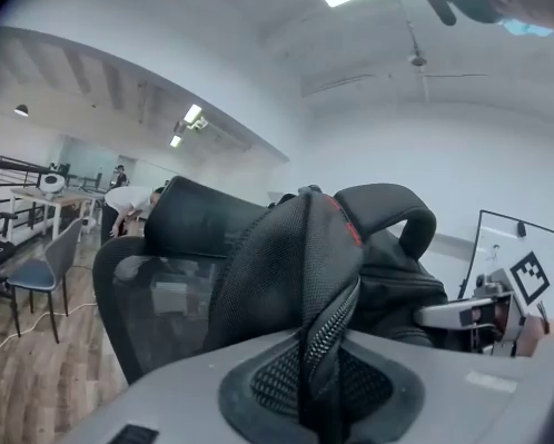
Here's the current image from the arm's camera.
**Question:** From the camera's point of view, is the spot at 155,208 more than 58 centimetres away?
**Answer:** no

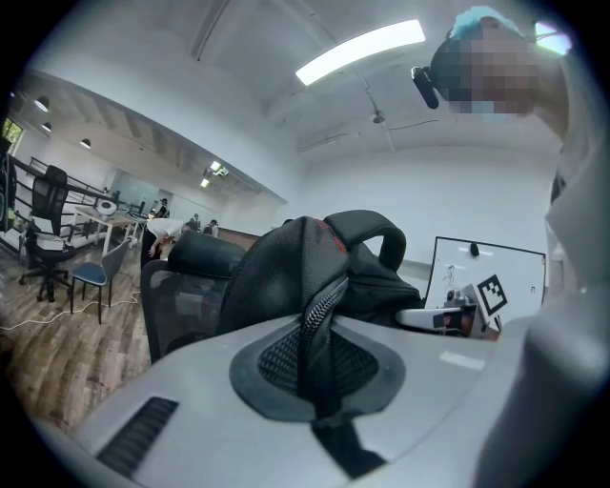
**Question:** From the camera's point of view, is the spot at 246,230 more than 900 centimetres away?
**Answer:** no

